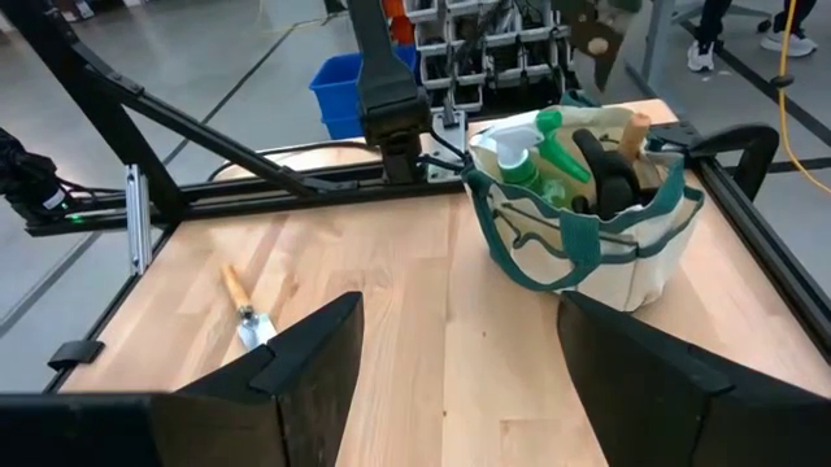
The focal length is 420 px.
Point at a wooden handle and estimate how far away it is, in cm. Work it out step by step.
Position in the image: (636, 130)
Edge pixels: (625, 157), (642, 114)
Apparent span = √((642 - 625)² + (157 - 114)²) = 46 px
Actual span ≈ 3.6 cm
Distance = focal length · actual span / apparent span = 420 · 3.6 / 46 = 32.9 cm
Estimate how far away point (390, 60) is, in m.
0.480
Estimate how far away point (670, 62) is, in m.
2.576
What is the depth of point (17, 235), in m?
2.370
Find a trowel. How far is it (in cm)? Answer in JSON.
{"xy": [255, 330], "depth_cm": 45.3}
